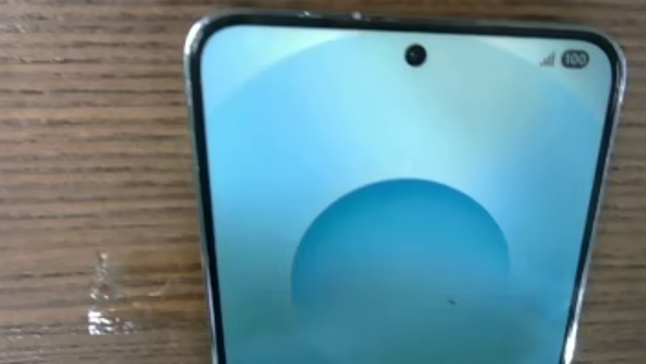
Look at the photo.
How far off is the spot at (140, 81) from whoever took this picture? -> 0.105 m.
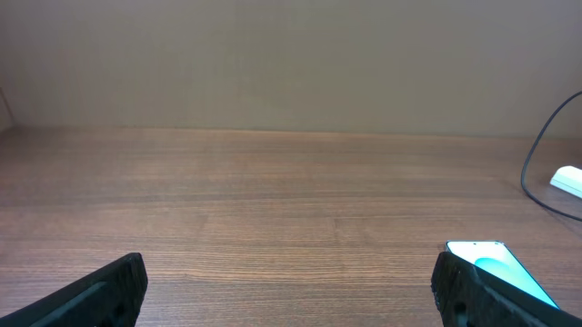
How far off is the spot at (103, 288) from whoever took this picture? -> 0.073 m.
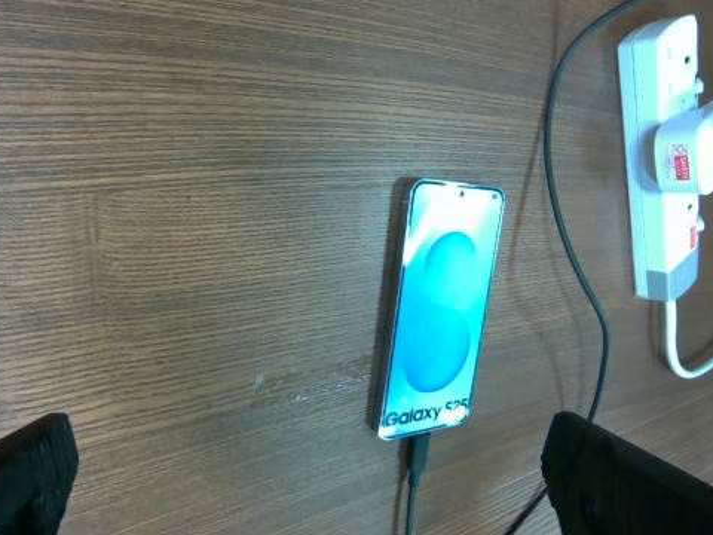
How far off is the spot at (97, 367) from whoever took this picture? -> 0.184 m.
